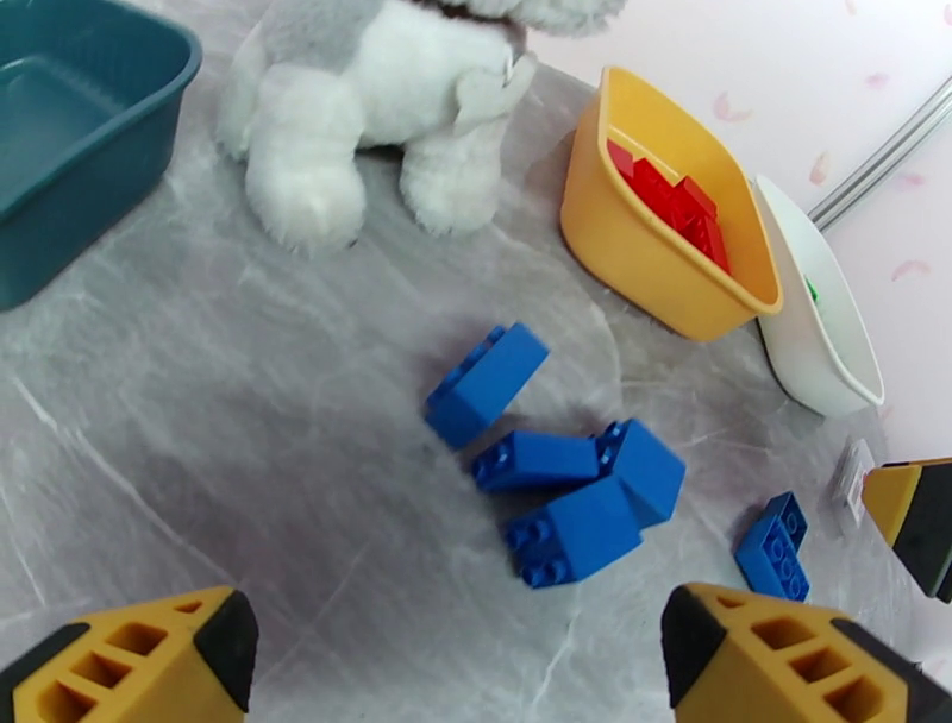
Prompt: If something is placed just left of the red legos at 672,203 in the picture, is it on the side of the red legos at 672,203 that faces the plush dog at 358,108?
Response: yes

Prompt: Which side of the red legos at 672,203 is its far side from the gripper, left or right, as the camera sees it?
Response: right

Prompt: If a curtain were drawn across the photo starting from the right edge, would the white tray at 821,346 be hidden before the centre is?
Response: yes

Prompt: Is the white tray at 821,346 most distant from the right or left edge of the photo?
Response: left

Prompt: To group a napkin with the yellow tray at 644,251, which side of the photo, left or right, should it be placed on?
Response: right

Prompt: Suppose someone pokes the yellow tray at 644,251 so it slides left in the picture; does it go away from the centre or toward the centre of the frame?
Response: toward the centre

